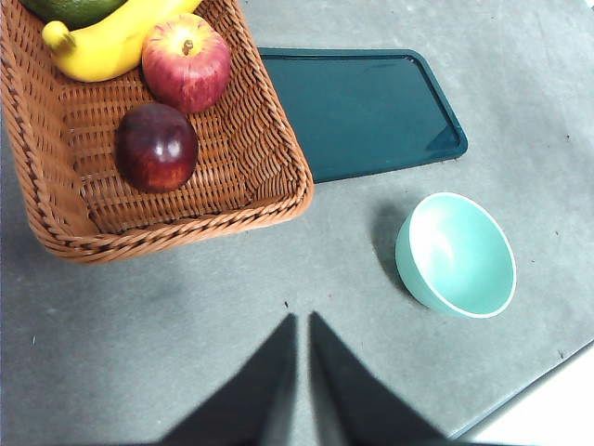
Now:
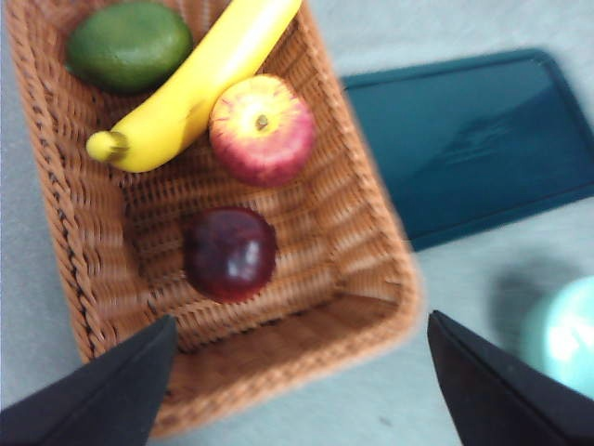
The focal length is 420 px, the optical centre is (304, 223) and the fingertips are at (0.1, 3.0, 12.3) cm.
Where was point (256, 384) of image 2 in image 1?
[179, 232]
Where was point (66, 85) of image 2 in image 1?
[17, 8]
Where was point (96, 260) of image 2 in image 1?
[40, 135]
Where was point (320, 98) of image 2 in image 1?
[237, 44]
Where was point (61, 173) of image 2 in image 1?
[14, 62]
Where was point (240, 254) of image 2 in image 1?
[167, 136]
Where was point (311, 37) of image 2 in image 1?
[230, 0]
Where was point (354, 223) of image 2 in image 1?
[263, 139]
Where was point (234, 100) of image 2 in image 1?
[165, 26]
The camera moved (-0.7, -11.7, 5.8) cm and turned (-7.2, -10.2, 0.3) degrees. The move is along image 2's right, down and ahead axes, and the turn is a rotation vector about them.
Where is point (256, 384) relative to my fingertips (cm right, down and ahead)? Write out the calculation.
Match in image 1: (179, 232)
Lens distortion: small
Corrected for the turn = (179, 232) rotated by (7.2, 10.2, -0.3) degrees = (257, 180)
Disparity in y = 180 − 384 = -204 px
Pixels from centre = 180 − 223 = -43 px
Depth = (focal length × move down − pixels from centre × move ahead) ÷ disparity = (420 × (-11.7) − (-43) × 5.8) ÷ (-204) = (-4914 − (-249.4)) ÷ (-204) = -4664.6 ÷ (-204) = 22.9 cm
Right of the camera = (x − centre x) × depth ÷ focal length = (256 − 304) × 22.9 ÷ 420 = -2.6 cm
Down from the camera = (y − centre y) × depth ÷ focal length = (384 − 223) × 22.9 ÷ 420 = 8.8 cm
From the fingertips = (right, down, depth) − fingertips = (-2.6, 8.8, 22.9) − (0.1, 3.0, 12.3) = (-2.7, 5.8, 10.6) cm
If I closed now, would that point be between the fingertips? no
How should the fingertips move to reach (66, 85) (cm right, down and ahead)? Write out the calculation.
Match in image 1: (17, 8)
Lens distortion: small
Corrected for the turn = (17, 8) rotated by (7.2, 10.2, -0.3) degrees = (99, -36)
Disparity in y = -36 − 85 = -121 px
Pixels from centre = -36 − 223 = -259 px
Depth = (focal length × move down − pixels from centre × move ahead) ÷ disparity = (420 × (-11.7) − (-259) × 5.8) ÷ (-121) = (-4914 − (-1502.2)) ÷ (-121) = -3411.8 ÷ (-121) = 28.2 cm
Right of the camera ≈ -15.8 cm
Down from the camera ≈ -9.2 cm
From the fingertips = (right, down, depth) − fingertips = (-15.8, -9.2, 28.2) − (0.1, 3.0, 12.3) = (-15.9, -12.2, 15.9) cm
If I closed now, would that point be between the fingertips? no
